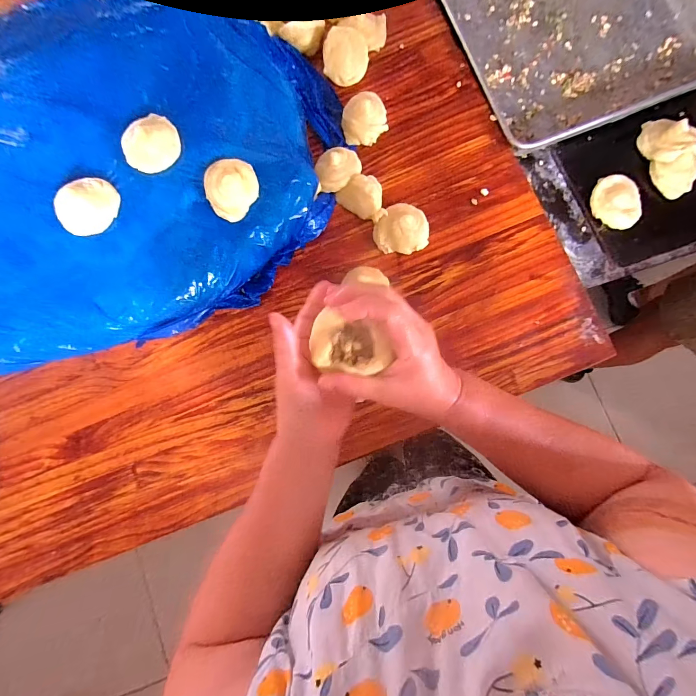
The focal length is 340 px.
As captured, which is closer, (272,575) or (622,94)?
(272,575)

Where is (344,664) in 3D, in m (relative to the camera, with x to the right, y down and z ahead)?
(-0.002, 0.174, 0.186)

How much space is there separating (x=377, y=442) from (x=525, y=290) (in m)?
0.34

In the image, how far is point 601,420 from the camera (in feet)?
3.94

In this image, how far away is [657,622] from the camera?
0.556 ft

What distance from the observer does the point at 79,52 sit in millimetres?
527

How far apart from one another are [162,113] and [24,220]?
0.25 m

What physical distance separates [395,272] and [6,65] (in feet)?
2.32

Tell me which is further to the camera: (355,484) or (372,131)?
(355,484)

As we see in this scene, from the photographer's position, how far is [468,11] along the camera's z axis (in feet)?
2.10

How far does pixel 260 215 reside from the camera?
0.51m

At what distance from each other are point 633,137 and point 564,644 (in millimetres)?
781

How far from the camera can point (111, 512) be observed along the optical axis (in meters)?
0.56

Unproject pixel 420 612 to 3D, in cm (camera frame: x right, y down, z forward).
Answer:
(4.6, 16.6, 21.3)

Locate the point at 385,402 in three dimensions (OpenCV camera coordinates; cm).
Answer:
(3.3, 4.8, 29.4)

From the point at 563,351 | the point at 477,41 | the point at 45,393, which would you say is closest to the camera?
the point at 563,351

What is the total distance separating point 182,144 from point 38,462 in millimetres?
565

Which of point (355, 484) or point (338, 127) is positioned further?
point (355, 484)

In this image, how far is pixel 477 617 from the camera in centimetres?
19.7

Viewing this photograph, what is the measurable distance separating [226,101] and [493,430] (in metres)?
0.59

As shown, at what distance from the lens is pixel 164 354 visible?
0.57 m

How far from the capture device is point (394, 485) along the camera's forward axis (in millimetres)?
482

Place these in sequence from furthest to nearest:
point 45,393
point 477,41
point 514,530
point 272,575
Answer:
point 477,41 → point 45,393 → point 272,575 → point 514,530
